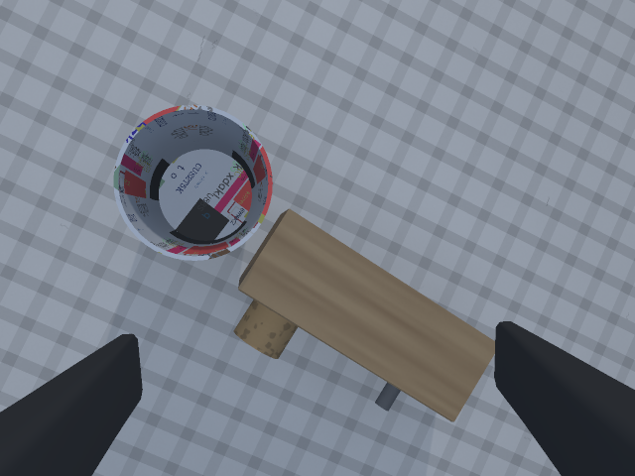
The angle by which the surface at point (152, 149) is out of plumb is 5°.
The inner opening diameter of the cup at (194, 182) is 4.5 cm.
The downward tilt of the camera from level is 83°.
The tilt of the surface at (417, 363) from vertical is 90°.
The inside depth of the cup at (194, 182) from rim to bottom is 4.8 cm.
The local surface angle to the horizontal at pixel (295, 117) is 0°.
